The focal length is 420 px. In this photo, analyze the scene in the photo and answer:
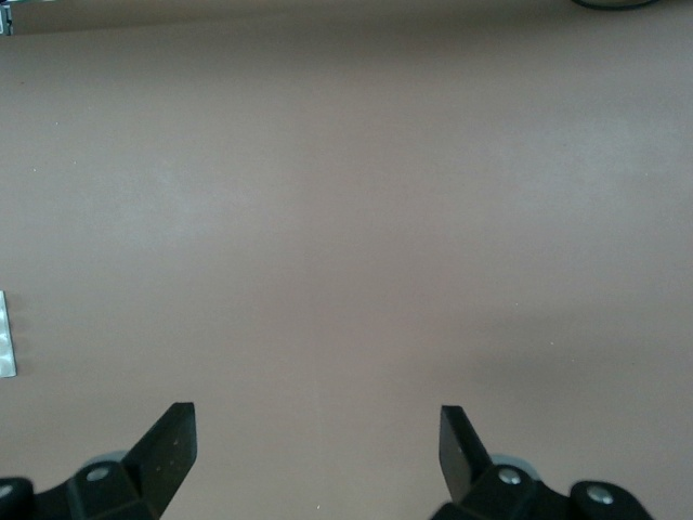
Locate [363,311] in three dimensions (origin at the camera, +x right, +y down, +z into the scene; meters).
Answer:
(0.020, 0.072, 0.612)

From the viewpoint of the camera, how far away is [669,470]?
2.036ft

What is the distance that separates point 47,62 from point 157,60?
0.159m

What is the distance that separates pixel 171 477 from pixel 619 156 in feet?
2.245

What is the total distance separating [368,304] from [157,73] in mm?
451

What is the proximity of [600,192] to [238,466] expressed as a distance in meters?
0.668

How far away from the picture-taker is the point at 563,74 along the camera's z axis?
0.595m

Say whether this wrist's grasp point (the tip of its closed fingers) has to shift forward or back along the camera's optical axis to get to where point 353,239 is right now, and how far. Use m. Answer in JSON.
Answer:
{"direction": "forward", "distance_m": 0.443}

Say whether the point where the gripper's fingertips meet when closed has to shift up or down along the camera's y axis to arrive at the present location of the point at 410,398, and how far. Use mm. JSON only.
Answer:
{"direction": "down", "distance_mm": 142}

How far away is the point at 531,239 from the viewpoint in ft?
1.988

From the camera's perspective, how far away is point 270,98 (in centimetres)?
59.8

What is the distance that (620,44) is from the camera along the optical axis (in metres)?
0.592

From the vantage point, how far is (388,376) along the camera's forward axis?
24.27 inches

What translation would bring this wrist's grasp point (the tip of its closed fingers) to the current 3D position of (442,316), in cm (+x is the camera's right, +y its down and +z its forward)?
(14.7, 2.1, 44.8)

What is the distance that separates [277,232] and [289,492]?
1.279ft

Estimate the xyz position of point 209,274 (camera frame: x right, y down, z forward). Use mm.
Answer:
(-204, 19, 610)

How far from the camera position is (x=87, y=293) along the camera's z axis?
612 mm

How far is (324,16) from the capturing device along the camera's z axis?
0.592m

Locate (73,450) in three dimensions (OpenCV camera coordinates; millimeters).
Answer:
(-415, 283, 623)

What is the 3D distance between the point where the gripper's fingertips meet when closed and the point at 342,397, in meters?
0.475

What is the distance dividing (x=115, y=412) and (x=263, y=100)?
0.510 m

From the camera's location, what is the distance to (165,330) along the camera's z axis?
2.015 ft
